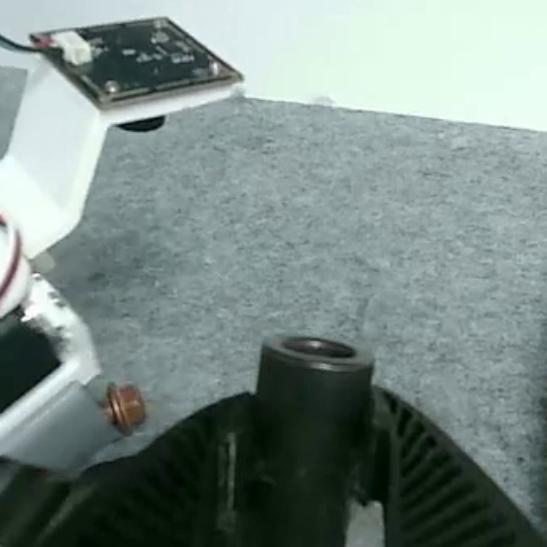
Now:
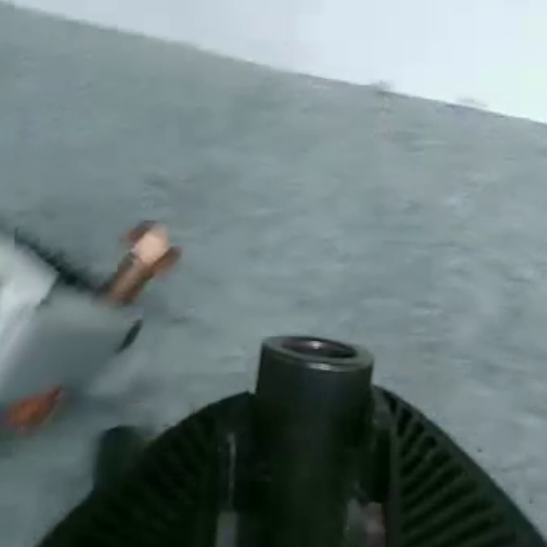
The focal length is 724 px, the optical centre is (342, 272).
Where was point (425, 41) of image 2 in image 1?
[269, 44]
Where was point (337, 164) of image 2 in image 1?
[192, 176]
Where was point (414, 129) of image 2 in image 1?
[268, 133]
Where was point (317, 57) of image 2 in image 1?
hidden
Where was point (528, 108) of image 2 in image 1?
[377, 101]
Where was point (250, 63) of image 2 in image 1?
hidden
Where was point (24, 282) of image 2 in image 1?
moved
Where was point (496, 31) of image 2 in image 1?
[335, 29]
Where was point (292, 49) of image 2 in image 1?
hidden
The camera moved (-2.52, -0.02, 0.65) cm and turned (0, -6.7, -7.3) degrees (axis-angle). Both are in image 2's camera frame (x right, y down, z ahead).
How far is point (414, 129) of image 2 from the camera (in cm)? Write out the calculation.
Match in image 1: (268, 133)
Lens distortion: small
Without the rotation = (268, 133) rotated by (0, 6.7, 7.3) degrees = (371, 131)
Parallax in x = 371 − 414 = -43 px
Pixels from centre = 371 − 342 = 29 px
Depth = (focal length × move right − pixels from centre × move ahead) ÷ parallax = (724 × (-2.52) − 29 × 0.65) ÷ (-43) = (-1824.48 − 18.85) ÷ (-43) = -1843.33 ÷ (-43) = 42.9 cm
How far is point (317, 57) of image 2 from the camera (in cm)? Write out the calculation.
Match in image 1: hidden, so can't triangulate
Estimated depth ≈ 49.5 cm
